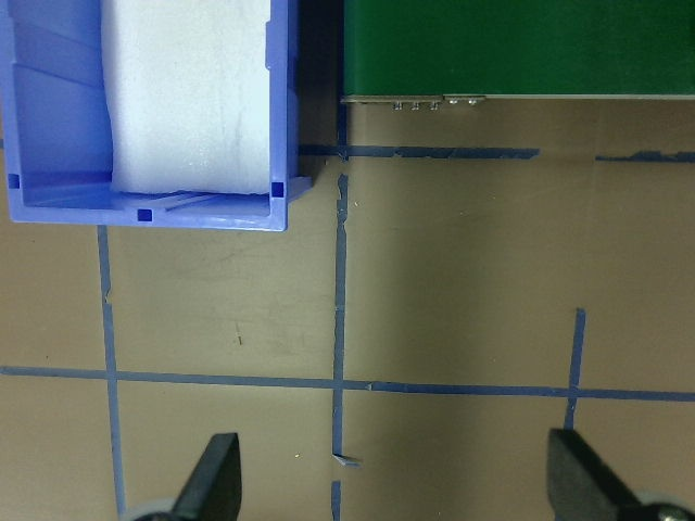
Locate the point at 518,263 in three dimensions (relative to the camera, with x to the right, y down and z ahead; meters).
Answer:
(0.165, 0.001, 0.494)

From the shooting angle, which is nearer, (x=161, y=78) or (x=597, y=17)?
(x=597, y=17)

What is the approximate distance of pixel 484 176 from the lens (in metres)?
0.479

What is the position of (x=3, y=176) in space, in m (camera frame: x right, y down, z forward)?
(-0.345, -0.086, 0.499)

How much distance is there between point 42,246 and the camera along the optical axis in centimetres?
51.0

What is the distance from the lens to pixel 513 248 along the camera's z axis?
49.1 centimetres

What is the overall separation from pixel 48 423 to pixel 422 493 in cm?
41.6

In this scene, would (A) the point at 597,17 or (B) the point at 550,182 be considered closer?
(A) the point at 597,17

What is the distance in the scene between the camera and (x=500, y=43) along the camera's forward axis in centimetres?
38.9

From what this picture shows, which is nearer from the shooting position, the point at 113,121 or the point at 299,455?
the point at 113,121

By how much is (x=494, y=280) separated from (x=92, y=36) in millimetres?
426

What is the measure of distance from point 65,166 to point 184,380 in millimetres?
245

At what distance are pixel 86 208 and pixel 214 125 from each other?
0.139 m

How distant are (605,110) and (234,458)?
46.2 centimetres

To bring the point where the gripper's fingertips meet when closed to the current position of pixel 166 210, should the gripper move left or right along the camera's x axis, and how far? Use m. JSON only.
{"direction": "left", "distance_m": 0.143}

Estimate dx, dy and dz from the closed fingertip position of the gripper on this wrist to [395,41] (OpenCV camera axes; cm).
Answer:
(2.3, -22.9, 23.1)

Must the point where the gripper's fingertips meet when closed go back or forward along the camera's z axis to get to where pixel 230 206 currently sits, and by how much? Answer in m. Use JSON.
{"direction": "forward", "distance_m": 0.235}

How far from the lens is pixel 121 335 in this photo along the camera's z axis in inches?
20.69

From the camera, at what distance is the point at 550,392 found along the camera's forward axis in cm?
51.8

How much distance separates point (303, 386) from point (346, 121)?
27.3 cm

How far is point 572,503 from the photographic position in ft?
0.418

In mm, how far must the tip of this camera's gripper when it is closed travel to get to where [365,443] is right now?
400

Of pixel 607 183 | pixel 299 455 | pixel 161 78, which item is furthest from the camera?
pixel 299 455

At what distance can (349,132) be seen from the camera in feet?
1.562

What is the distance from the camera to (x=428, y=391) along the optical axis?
523mm

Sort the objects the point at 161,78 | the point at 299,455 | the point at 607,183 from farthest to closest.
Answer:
1. the point at 299,455
2. the point at 607,183
3. the point at 161,78

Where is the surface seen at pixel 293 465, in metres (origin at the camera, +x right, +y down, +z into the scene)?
(-0.061, 0.220, 0.545)
